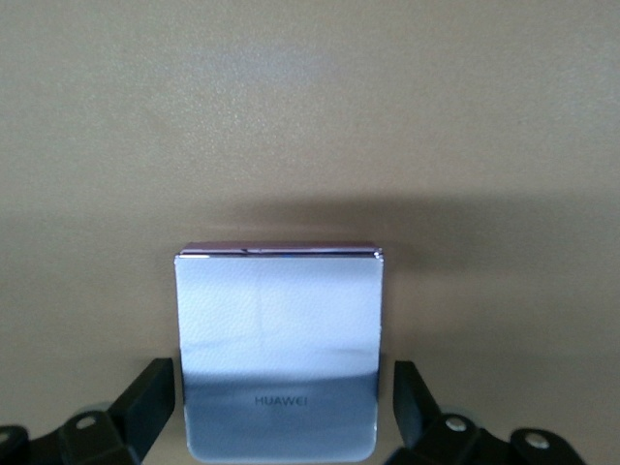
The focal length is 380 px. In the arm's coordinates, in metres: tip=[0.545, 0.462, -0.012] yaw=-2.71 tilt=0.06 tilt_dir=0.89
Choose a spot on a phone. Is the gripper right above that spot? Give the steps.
Phone: pixel (279, 349)
Where the gripper would land: (287, 370)
Gap right in the picture ~ 0.001 m
Gap up in the picture ~ 0.024 m
Picture right, in the arm's axes = (cos(yaw), sin(yaw)) = (cos(-2.71), sin(-2.71)) = (-0.908, -0.418)
Picture up, in the arm's axes = (-sin(yaw), cos(yaw)) = (0.418, -0.908)
Move = gap right * picture right + gap up * picture up = 0.001 * (-0.908, -0.418) + 0.024 * (0.418, -0.908) = (0.009, -0.022) m
Goal = tip + move = (0.545, 0.462) + (0.009, -0.022) = (0.554, 0.440) m
Distance to move = sqrt(0.009**2 + (-0.022)**2) = 0.024 m
Lined up (within 0.02 m)? 0.024 >= 0.02, so no
